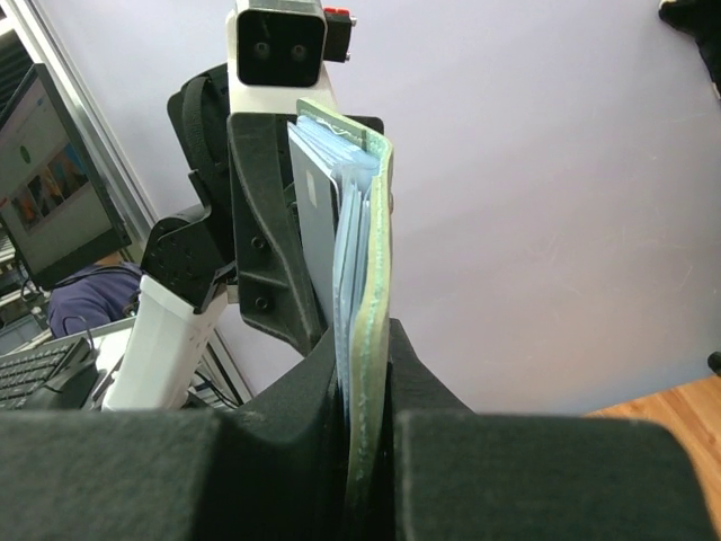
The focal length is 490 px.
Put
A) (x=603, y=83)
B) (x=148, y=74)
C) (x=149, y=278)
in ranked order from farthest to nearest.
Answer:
(x=148, y=74) → (x=603, y=83) → (x=149, y=278)

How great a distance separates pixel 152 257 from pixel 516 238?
0.47 m

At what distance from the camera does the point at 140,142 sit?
672 millimetres

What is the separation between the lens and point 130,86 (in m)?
0.65

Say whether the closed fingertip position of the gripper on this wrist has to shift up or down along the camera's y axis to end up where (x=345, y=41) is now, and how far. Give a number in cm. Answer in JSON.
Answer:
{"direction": "up", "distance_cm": 13.4}

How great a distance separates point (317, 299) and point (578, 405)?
25.76 inches

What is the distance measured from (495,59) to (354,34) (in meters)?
0.18

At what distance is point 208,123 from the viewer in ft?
1.00

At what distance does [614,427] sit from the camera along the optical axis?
32 mm

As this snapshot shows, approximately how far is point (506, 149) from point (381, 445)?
598 millimetres

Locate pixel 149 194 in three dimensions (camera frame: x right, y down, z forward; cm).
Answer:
(-29.3, -10.6, 69.2)

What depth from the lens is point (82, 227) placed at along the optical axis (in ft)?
1.93

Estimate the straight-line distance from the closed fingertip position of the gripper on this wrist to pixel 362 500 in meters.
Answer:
0.07

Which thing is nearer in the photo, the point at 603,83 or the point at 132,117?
the point at 603,83

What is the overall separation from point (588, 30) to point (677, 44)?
109 millimetres

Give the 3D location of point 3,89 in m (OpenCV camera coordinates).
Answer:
(-2.600, -1.323, 3.669)

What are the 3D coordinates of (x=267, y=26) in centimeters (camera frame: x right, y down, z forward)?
(-4.3, -11.3, 22.5)

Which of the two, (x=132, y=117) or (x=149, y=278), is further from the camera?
(x=132, y=117)

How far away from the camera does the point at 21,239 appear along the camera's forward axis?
70.6 centimetres

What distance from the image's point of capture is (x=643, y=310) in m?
0.66

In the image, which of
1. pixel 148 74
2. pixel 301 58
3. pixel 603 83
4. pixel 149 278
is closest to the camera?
pixel 301 58

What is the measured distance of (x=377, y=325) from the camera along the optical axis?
87 millimetres

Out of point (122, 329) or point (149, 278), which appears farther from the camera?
point (122, 329)

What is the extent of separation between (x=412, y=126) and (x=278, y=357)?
15.38 inches

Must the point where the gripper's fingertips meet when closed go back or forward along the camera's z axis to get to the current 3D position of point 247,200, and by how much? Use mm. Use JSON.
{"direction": "forward", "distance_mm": 82}

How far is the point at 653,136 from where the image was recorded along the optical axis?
23.26 inches

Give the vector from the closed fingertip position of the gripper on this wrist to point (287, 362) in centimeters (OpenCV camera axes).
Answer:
(-11.2, 12.1, 59.6)
